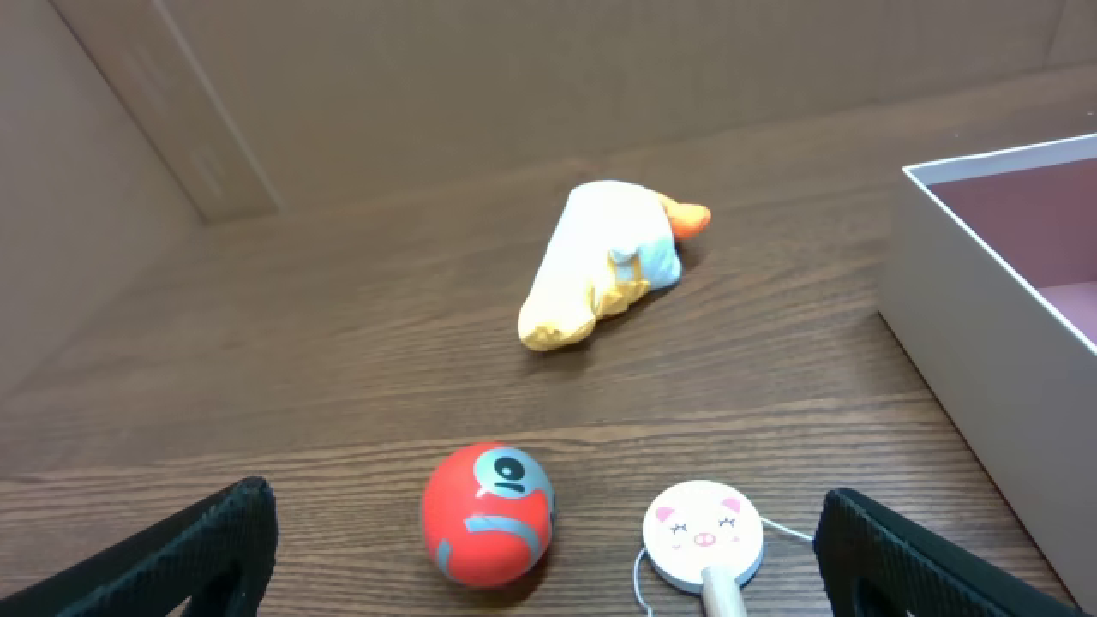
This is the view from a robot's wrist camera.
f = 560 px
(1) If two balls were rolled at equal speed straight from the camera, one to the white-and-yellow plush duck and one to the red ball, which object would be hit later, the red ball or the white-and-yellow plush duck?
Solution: the white-and-yellow plush duck
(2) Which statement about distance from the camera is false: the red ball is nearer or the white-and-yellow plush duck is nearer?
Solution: the white-and-yellow plush duck is nearer
